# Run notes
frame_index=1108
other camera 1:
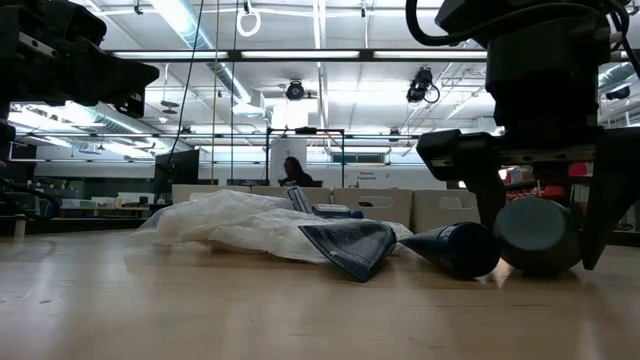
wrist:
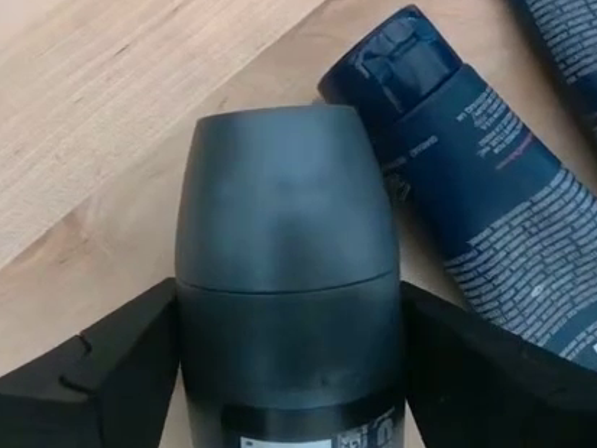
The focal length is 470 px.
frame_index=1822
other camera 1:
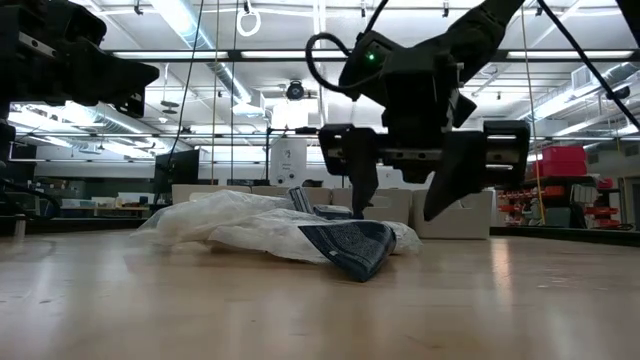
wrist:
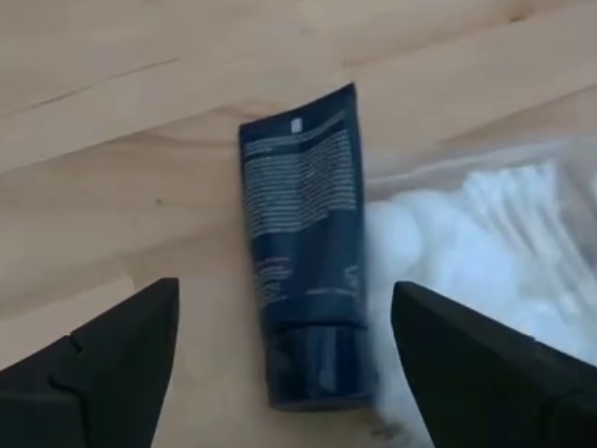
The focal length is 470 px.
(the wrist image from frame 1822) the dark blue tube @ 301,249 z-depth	12.8 cm
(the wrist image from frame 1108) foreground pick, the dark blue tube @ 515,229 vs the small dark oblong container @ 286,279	the small dark oblong container
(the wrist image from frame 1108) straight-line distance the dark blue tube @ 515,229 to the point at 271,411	6.2 cm
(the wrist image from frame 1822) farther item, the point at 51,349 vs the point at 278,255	the point at 278,255
